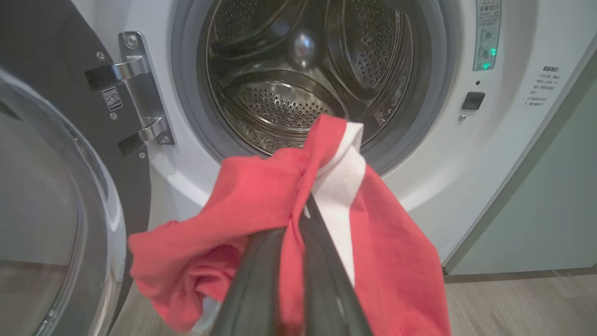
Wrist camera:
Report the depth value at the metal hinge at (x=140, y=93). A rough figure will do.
0.28m
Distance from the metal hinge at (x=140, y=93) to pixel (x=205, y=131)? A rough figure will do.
0.09m
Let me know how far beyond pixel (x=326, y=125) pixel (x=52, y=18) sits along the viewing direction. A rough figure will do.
0.06m
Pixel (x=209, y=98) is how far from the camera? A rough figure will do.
0.33m
